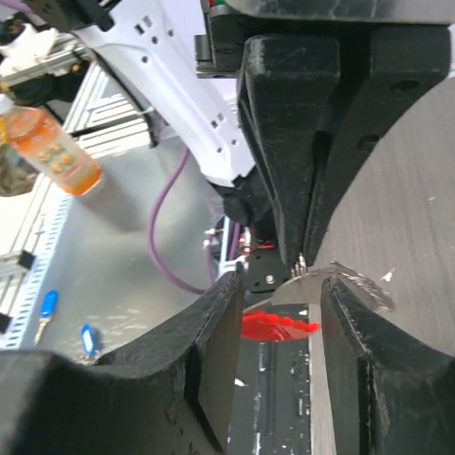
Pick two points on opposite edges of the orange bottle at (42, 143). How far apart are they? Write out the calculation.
Actual size ≈ 7.8 cm
Edges: (26, 159), (60, 126)
Size in the image = √((60 - 26)² + (159 - 126)²) = 47 px
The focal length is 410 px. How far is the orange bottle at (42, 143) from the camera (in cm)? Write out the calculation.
Depth = focal length × actual size / size in the image = 410 × 7.8 / 47 = 68.0 cm
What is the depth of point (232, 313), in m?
0.119
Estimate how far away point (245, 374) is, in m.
0.481
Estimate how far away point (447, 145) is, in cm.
56.2
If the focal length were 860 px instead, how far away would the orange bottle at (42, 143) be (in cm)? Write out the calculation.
Depth = focal length × actual size / size in the image = 860 × 7.8 / 47 = 142.7 cm
